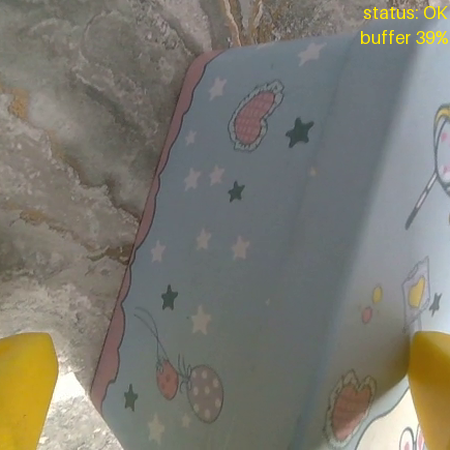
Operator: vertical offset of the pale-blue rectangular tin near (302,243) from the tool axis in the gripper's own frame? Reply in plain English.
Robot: Looks like 32 mm up.
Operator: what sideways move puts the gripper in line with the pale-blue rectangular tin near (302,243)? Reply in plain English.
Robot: Roughly 14 mm to the right for the pale-blue rectangular tin near (302,243).
